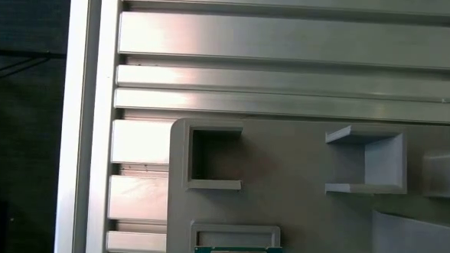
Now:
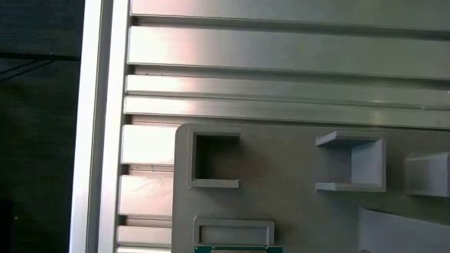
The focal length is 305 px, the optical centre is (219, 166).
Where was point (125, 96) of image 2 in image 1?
[116, 88]
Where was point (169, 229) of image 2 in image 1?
[163, 235]
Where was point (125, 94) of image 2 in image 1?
[115, 86]
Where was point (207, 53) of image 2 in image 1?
[205, 42]
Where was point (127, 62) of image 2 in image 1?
[118, 51]
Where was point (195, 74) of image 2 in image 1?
[192, 64]
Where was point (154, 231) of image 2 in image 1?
[147, 237]
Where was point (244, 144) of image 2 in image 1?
[246, 140]
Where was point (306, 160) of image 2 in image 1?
[315, 158]
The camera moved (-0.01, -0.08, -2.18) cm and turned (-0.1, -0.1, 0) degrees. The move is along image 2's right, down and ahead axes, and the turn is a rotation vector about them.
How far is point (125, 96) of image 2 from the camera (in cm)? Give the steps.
Match in image 1: (116, 88)
Lens distortion: small
Without the rotation = (116, 88) rotated by (0.1, 0.1, 0) degrees = (117, 87)
Disparity in y = 87 - 96 = -9 px, too small to triangulate
Estimated depth ≈ 24.2 cm
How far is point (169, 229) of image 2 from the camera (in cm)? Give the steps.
Match in image 1: (163, 235)
Lens distortion: small
Without the rotation = (163, 235) rotated by (0.1, 0.1, 0) degrees = (164, 234)
Disparity in x = 164 - 169 = -5 px, too small to triangulate
Estimated depth ≈ 23.7 cm
